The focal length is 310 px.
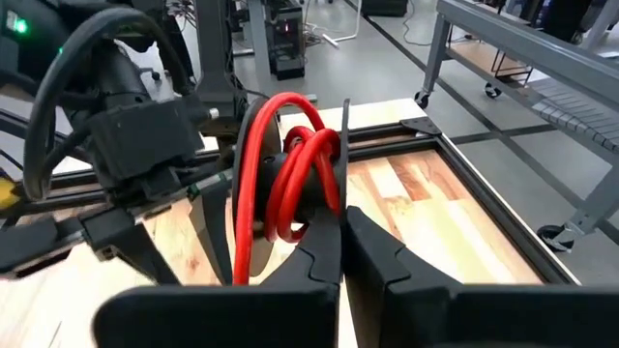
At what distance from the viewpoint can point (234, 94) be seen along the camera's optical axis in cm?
45.2

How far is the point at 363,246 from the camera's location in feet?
0.247

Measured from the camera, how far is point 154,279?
20.2 centimetres

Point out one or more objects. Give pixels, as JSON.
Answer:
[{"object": "red cord coil", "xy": [285, 179]}]

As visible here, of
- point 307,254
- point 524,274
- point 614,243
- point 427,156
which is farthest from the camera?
point 614,243

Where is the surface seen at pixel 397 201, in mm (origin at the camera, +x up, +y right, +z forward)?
(-48, 143, 500)

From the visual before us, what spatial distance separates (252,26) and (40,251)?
2.183 metres

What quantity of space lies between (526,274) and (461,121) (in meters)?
1.857

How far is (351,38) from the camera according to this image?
3241mm

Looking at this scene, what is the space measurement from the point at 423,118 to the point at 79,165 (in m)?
0.677

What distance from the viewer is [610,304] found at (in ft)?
0.112

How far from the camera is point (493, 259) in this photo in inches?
16.37

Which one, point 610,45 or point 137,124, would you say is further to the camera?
point 610,45

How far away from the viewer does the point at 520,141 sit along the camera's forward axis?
6.085 ft

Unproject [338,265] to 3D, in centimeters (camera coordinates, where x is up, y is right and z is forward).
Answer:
(-2.0, 0.6, 6.6)

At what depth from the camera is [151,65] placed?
260.8 centimetres

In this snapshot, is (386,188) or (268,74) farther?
(268,74)

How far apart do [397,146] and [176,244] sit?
0.407 meters
